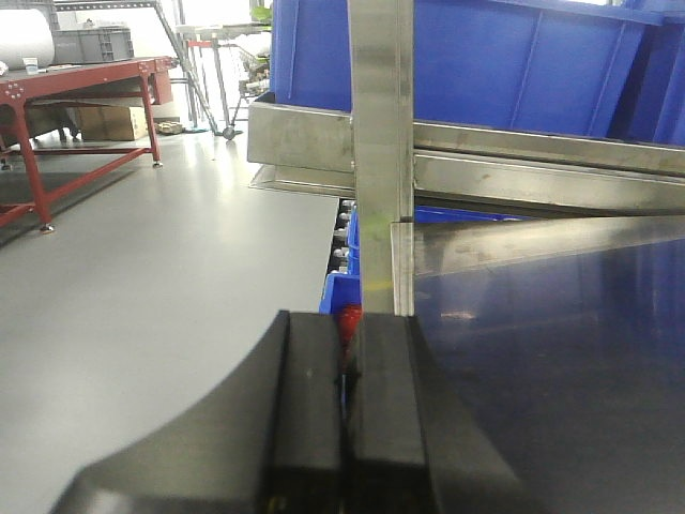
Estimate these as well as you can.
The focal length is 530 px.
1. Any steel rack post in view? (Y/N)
Y
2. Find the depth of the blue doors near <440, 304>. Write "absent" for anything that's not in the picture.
absent
